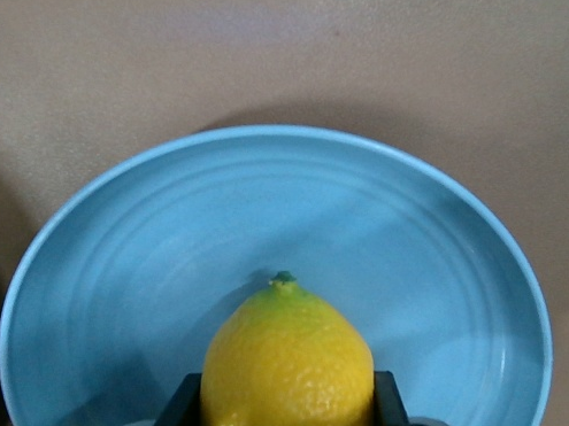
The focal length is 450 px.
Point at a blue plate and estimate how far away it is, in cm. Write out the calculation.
Location: (125, 286)
Opposite edges: (8, 292), (537, 284)
Span in the image = √((537 - 8)² + (292 - 284)²) = 529 px
True span ≈ 17.6 cm
Distance from the camera = focal length × true span / span in the image = 450 × 17.6 / 529 = 15.0 cm
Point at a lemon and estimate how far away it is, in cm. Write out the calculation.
Location: (286, 376)
Opposite edges: (201, 386), (373, 386)
Span in the image = 373 - 201 = 172 px
True span ≈ 5.2 cm
Distance from the camera = focal length × true span / span in the image = 450 × 5.2 / 172 = 13.6 cm
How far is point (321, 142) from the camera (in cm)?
14.6
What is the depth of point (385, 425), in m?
0.122
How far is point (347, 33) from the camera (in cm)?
14.5
